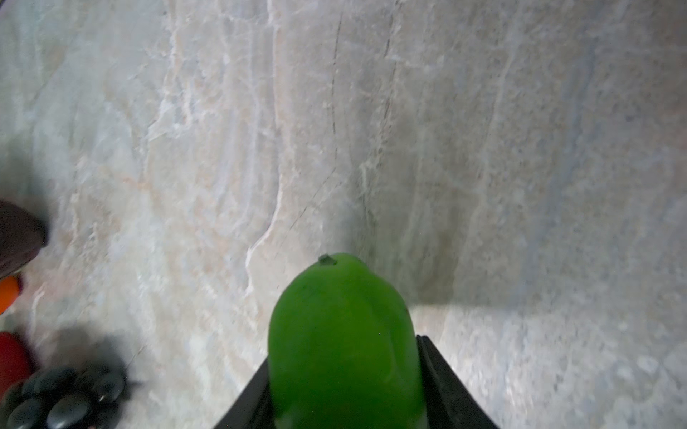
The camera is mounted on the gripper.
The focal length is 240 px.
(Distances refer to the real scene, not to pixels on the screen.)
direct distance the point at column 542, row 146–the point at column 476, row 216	3.4 centimeters
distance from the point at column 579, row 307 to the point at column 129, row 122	25.7 centimeters
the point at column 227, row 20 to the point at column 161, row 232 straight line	12.6 centimeters
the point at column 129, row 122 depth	15.6 centimeters
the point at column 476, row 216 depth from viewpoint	10.2 centimeters
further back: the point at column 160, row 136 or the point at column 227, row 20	The point at column 160, row 136
